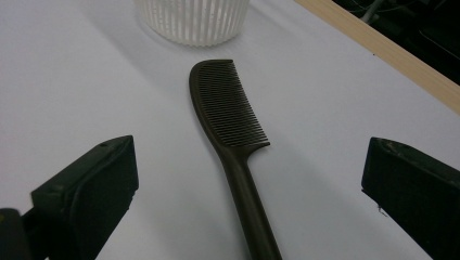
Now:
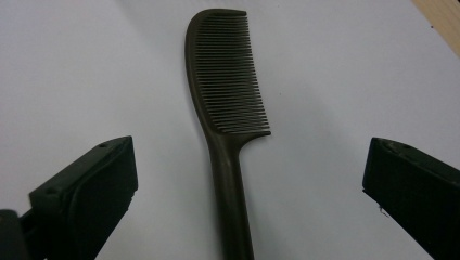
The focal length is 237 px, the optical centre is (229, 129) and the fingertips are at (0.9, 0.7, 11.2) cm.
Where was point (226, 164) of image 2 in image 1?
[237, 169]
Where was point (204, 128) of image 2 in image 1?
[214, 145]
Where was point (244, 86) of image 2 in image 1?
[241, 110]
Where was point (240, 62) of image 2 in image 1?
[234, 94]
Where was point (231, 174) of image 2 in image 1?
[244, 177]
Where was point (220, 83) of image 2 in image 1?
[222, 110]
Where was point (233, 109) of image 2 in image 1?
[236, 129]
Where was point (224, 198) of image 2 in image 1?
[240, 197]
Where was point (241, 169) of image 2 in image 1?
[251, 173]
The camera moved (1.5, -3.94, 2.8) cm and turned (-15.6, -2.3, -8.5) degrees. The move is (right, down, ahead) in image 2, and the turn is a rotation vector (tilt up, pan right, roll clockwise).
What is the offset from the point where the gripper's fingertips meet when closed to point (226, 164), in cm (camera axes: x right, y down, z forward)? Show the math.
Match in image 1: (237, 169)
Lens distortion: small
Corrected for the turn = (237, 169) rotated by (15.6, 2.3, 8.5) degrees = (245, 106)
Parallax in y = 106 - 164 = -58 px
Pixels from centre = 106 - 129 = -23 px
Depth = (focal length × move down - pixels from centre × move ahead) / parallax = (237 × (-3.94) - (-23) × 2.8) / (-58) = (-933.78 - (-64.4)) / (-58) = -869.38 / (-58) = 15.0 cm
Right of the camera = (x - centre x) × depth / focal length = (226 - 229) × 15.0 / 237 = -0.2 cm
Down from the camera = (y - centre y) × depth / focal length = (164 - 129) × 15.0 / 237 = 2.2 cm
From the fingertips = (right, down, depth) - fingertips = (-0.2, 2.2, 15.0) - (0.9, 0.7, 11.2) = (-1.1, 1.5, 3.8) cm
Between the fingers? no
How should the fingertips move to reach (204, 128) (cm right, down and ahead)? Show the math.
Match in image 1: (214, 145)
Lens distortion: small
Corrected for the turn = (214, 145) rotated by (15.6, 2.3, 8.5) degrees = (226, 78)
Parallax in y = 78 - 128 = -50 px
Pixels from centre = 78 - 129 = -51 px
Depth = (focal length × move down - pixels from centre × move ahead) / parallax = (237 × (-3.94) - (-51) × 2.8) / (-50) = (-933.78 - (-142.8)) / (-50) = -790.98 / (-50) = 15.8 cm
Right of the camera = (x - centre x) × depth / focal length = (204 - 229) × 15.8 / 237 = -1.7 cm
Down from the camera = (y - centre y) × depth / focal length = (128 - 129) × 15.8 / 237 = -0.1 cm
From the fingertips = (right, down, depth) - fingertips = (-1.7, -0.1, 15.8) - (0.9, 0.7, 11.2) = (-2.6, -0.8, 4.6) cm
Between the fingers? no
